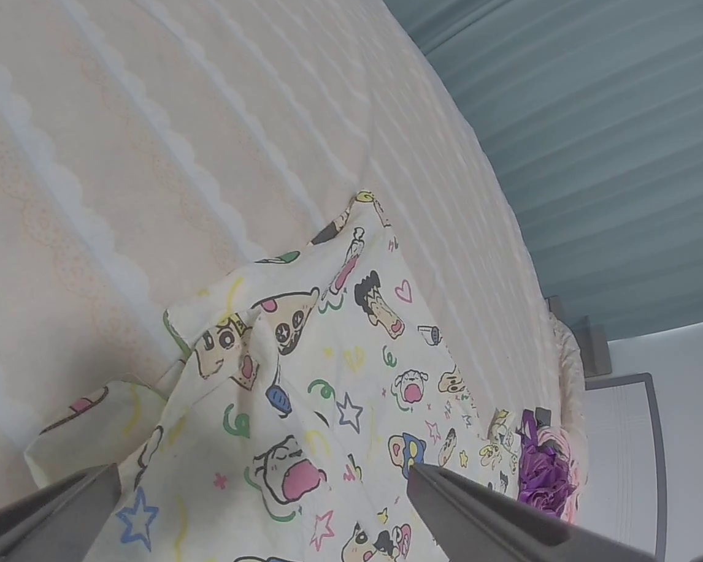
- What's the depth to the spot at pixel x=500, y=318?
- The depth is 61.8 centimeters.
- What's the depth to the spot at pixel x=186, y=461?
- The depth is 11.2 centimeters.
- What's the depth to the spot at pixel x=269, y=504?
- The depth is 12.6 centimeters.
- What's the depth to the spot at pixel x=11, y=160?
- The depth is 9.0 centimeters.
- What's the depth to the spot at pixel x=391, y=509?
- The depth is 22.1 centimeters.
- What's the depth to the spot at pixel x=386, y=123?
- The depth is 44.4 centimeters.
